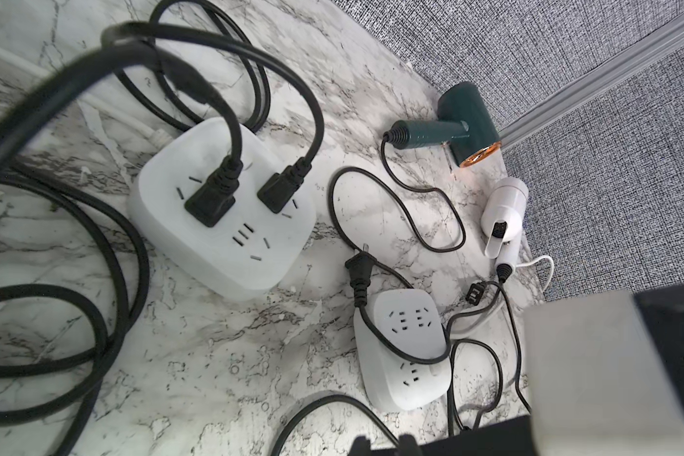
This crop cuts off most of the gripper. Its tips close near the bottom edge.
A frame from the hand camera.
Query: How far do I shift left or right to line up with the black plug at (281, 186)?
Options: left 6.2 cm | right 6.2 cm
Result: left 6.2 cm
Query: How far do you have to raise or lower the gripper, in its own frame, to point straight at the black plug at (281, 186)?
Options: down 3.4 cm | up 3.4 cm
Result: up 3.4 cm
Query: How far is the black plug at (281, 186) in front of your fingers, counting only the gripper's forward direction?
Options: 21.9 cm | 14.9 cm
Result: 14.9 cm
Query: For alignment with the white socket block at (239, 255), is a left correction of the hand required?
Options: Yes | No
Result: Yes
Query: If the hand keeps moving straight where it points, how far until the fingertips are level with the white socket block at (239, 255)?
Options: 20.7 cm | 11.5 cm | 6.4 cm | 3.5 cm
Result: 11.5 cm
